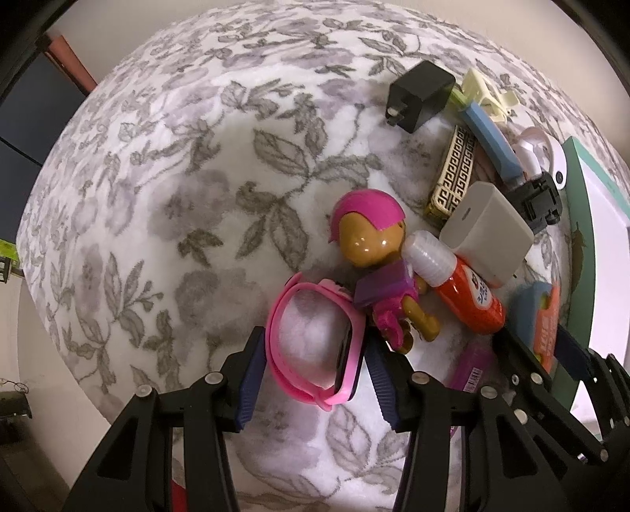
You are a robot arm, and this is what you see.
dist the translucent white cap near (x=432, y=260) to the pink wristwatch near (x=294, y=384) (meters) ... 0.087
